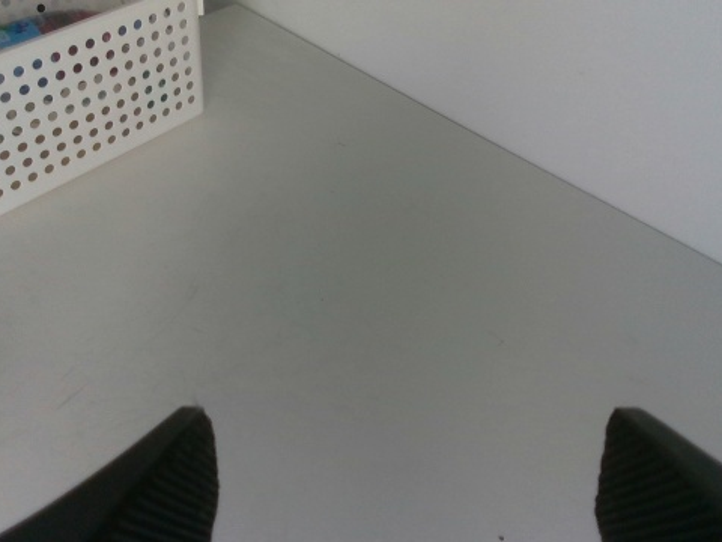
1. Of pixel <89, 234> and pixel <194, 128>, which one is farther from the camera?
pixel <194, 128>
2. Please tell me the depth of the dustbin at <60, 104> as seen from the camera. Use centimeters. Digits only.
56.6
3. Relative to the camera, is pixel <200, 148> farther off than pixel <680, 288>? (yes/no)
yes
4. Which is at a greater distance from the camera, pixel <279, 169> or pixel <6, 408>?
pixel <279, 169>
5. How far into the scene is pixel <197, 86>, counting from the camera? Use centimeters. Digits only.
67.7
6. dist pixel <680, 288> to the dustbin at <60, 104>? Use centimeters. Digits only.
54.0
